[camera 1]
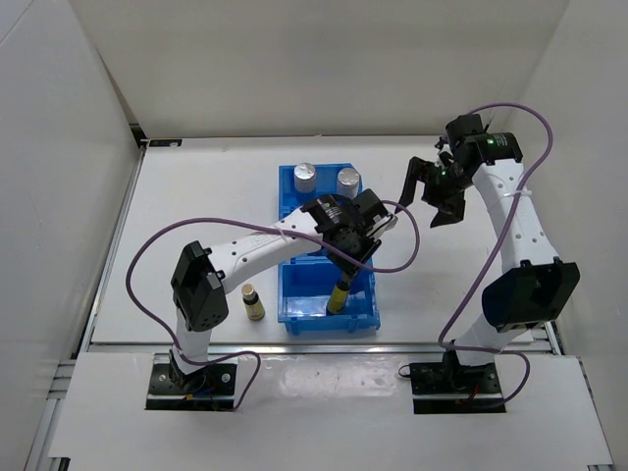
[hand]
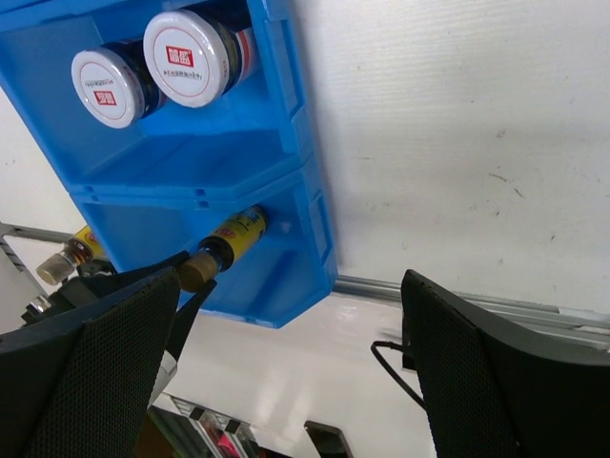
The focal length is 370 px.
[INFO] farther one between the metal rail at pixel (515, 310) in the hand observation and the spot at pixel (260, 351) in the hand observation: The spot at pixel (260, 351) in the hand observation.
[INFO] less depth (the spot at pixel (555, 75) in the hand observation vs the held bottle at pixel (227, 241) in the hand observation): The spot at pixel (555, 75) in the hand observation.
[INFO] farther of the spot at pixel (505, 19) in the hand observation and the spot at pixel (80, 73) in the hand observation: The spot at pixel (80, 73) in the hand observation.
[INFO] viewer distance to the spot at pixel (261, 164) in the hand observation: 31 centimeters.
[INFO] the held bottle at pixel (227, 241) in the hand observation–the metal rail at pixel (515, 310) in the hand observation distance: 31 centimeters.
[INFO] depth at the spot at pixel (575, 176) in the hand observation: 29 centimeters.
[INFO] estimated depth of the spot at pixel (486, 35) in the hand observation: 26 centimeters.
